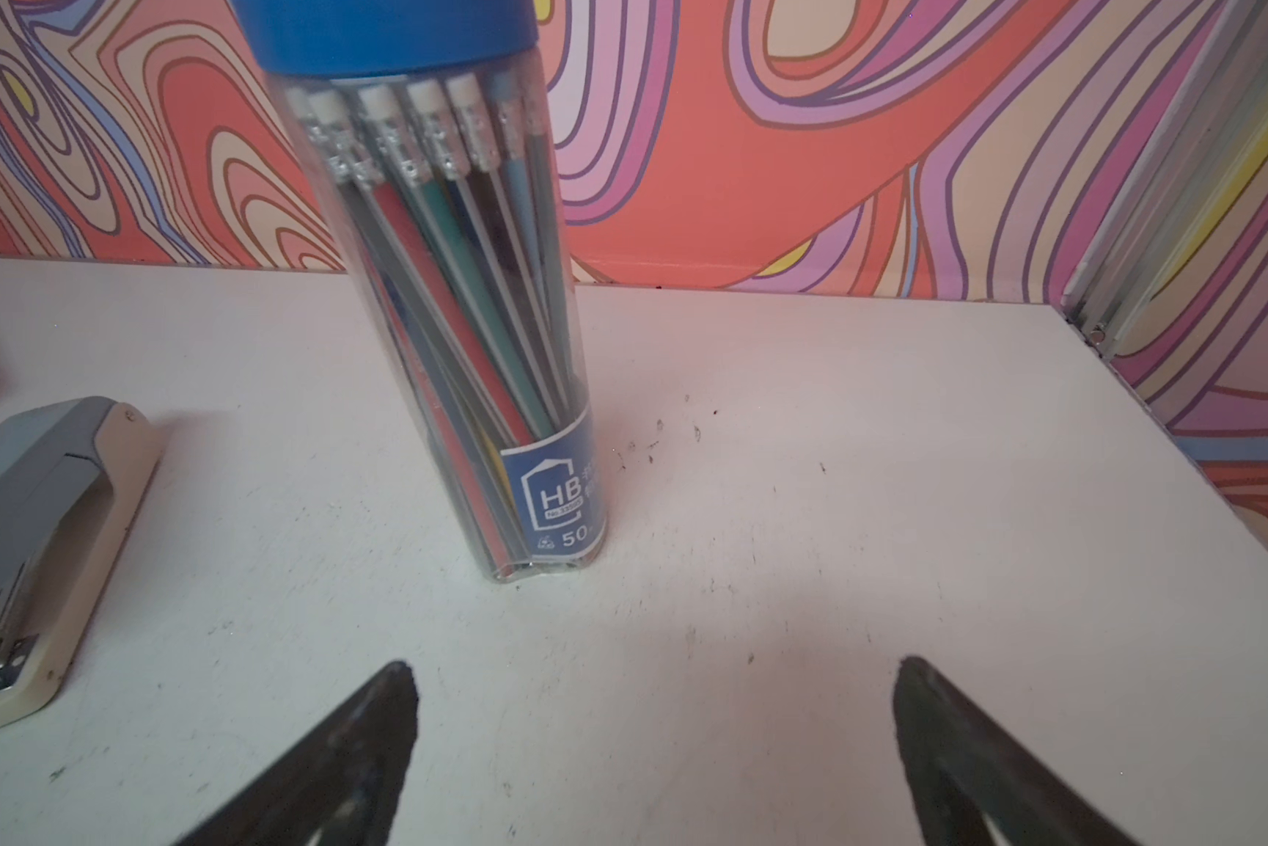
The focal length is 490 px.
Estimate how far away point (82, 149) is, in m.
0.451
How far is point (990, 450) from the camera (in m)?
0.290
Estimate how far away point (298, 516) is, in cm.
26.4
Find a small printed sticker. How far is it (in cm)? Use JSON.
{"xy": [552, 474], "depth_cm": 19.5}
